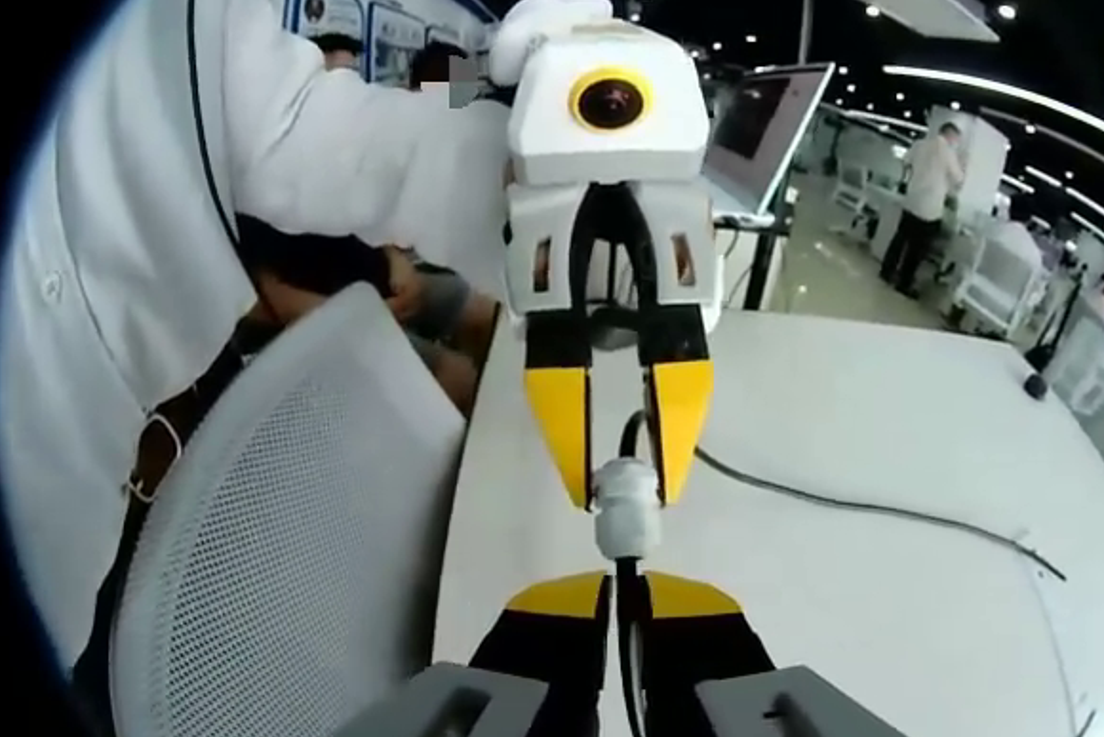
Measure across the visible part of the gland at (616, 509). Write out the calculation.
Physical size ≈ 2.2 cm
Opposite edges: (592, 509), (659, 509)
Size in pixels = 659 - 592 = 67 px
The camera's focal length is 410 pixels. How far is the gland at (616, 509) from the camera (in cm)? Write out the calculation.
Distance = focal length * physical size / size in pixels = 410 * 2.2 / 67 = 13.5 cm
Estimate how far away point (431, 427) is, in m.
0.326
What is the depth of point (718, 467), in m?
0.344
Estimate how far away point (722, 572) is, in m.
0.265
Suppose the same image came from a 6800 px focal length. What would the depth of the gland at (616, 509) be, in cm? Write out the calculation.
Distance = focal length * physical size / size in pixels = 6800 * 2.2 / 67 = 223.3 cm
